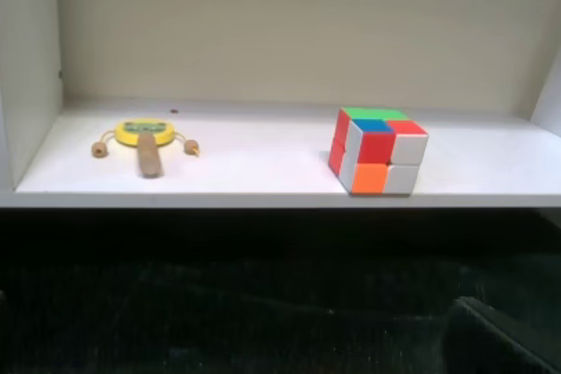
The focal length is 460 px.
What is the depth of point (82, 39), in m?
0.45
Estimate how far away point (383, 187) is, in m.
0.32
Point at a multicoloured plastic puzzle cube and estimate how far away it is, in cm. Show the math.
Position in the image: (378, 144)
Endpoints: (331, 150), (424, 150)
Apparent size = 424 − 331 = 93 px
Actual size ≈ 6.8 cm
Distance = focal length × actual size ÷ apparent size = 460 × 6.8 ÷ 93 = 33.6 cm
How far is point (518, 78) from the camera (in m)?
0.52
